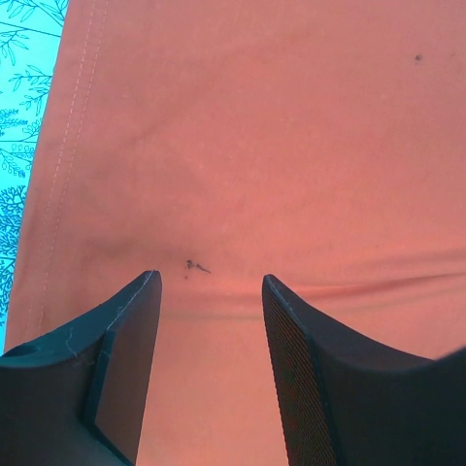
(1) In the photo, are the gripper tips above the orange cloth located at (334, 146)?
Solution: No
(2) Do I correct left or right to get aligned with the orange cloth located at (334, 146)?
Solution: Right
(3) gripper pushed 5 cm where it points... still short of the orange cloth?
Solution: Yes
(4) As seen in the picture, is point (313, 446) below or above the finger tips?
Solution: Below
